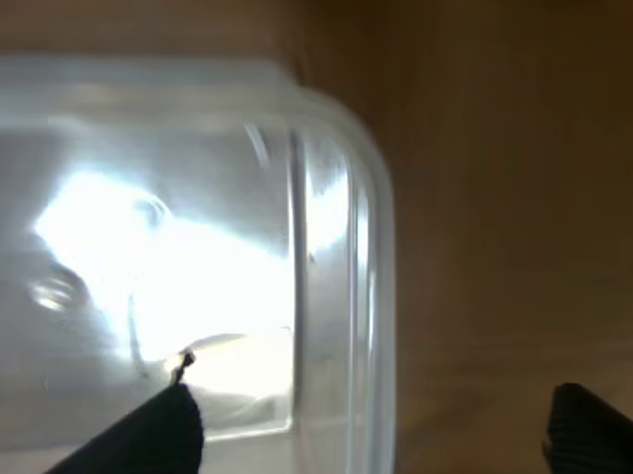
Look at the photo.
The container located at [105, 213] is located 14 cm from the end effector's fingertips.
